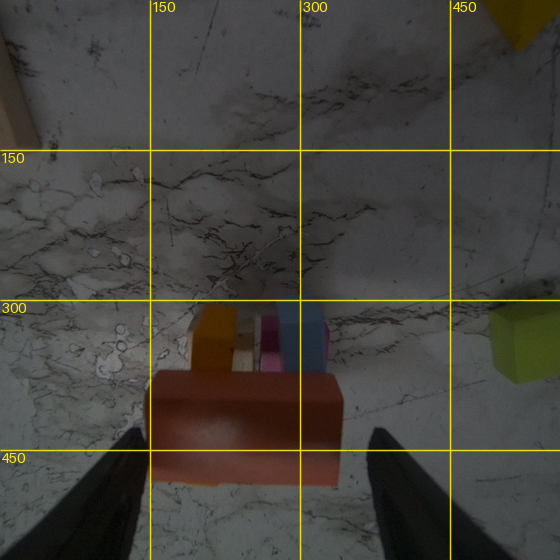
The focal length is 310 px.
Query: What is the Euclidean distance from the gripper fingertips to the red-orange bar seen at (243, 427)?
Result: 0.8 cm.
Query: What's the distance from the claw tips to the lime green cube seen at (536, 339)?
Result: 13.0 cm.
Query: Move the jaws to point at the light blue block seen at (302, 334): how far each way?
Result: 1.5 cm right, 2.3 cm up.
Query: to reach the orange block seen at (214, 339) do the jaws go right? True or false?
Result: False.
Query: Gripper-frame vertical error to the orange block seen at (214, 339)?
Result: 2.1 cm up.
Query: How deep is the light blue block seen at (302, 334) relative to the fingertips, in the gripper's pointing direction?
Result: 2.2 cm.
